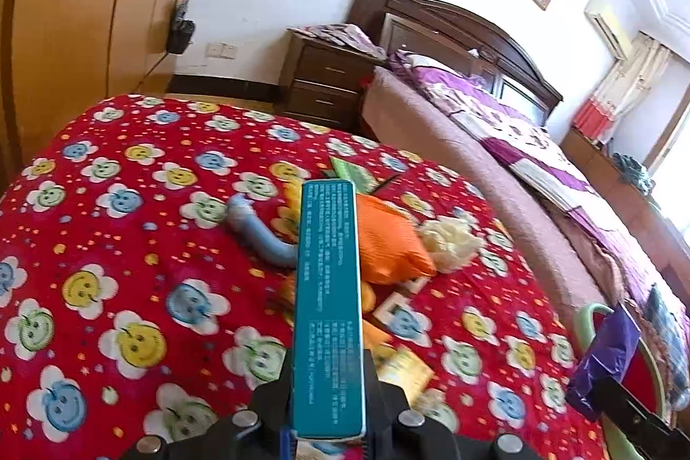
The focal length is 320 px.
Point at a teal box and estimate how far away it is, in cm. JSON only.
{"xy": [329, 296], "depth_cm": 9.4}
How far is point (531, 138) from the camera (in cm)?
159.9
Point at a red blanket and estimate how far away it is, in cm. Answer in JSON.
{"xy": [101, 254], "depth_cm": 17.5}
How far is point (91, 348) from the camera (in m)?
0.138
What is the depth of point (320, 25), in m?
1.391
